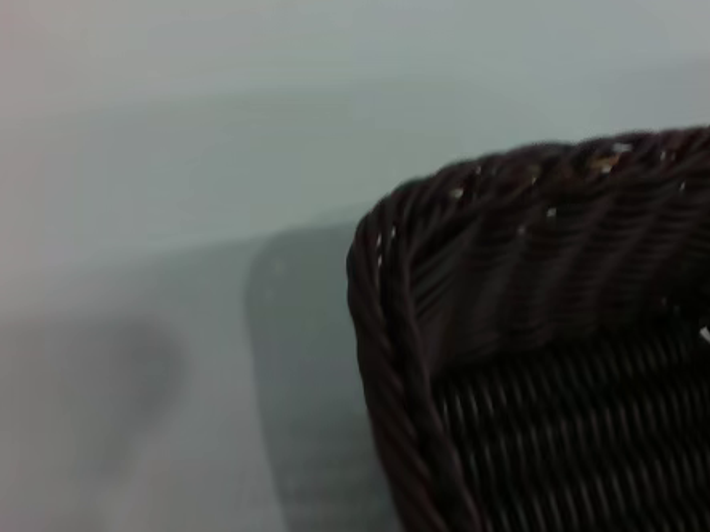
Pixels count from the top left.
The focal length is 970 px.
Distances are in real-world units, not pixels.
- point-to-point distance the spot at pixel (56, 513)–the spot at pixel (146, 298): 83 millimeters
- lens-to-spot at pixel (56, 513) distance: 327 millimeters
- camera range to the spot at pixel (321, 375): 372 millimeters
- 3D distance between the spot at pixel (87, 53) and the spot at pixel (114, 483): 180 millimeters
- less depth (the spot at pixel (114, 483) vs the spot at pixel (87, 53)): the spot at pixel (114, 483)
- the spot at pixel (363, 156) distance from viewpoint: 420 millimeters
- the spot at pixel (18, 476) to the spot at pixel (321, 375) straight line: 112 millimeters
